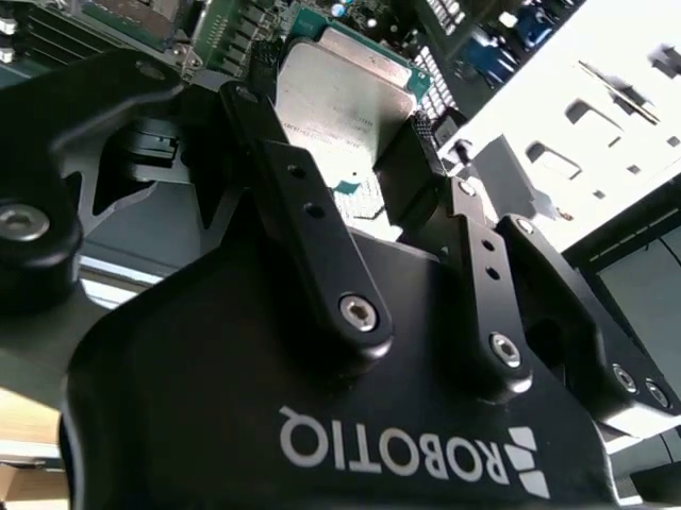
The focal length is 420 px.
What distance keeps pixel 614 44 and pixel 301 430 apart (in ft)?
1.305

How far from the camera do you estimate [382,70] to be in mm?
146

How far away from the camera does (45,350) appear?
63 millimetres

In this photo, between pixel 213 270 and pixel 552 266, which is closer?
pixel 213 270

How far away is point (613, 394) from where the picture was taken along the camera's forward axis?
3.54 inches

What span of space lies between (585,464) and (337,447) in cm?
5.0

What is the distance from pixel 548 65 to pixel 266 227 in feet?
0.501

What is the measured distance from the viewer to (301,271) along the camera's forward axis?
0.072 m

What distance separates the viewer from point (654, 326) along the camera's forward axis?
133.5cm

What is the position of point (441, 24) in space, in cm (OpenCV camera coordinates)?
(5.9, -13.1, 24.0)

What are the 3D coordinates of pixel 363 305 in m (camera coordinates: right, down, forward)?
(0.004, 0.009, 0.072)

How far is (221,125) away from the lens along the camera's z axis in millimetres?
107

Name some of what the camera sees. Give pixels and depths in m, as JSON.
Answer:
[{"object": "cpu", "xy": [337, 102], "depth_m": 0.146}]

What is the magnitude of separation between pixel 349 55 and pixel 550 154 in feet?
1.063

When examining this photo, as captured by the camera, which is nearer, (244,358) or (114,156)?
(244,358)

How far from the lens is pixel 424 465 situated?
0.065 metres

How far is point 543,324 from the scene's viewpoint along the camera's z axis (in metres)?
0.113

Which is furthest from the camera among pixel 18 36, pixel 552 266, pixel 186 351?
pixel 18 36
